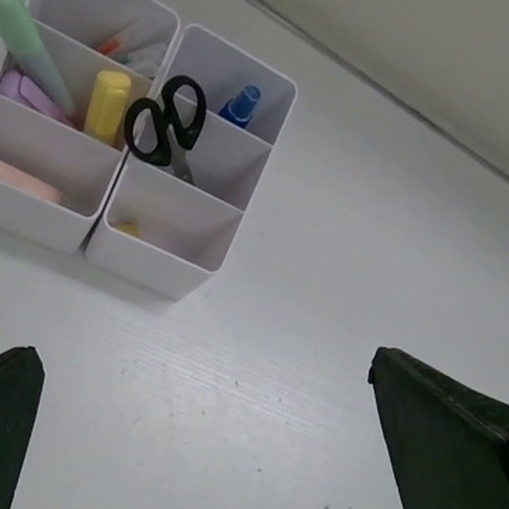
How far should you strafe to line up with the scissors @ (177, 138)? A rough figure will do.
3 centimeters to the left

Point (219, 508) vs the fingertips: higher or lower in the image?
lower

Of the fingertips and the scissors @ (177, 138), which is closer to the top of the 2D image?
the scissors @ (177, 138)

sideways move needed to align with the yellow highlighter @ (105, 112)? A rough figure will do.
8 centimeters to the left

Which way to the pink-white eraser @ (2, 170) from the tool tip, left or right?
left

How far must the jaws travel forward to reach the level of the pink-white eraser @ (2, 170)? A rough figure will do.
24 centimeters

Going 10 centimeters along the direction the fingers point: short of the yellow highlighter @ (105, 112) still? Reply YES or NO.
YES

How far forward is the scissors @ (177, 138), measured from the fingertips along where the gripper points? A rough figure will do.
26 centimeters

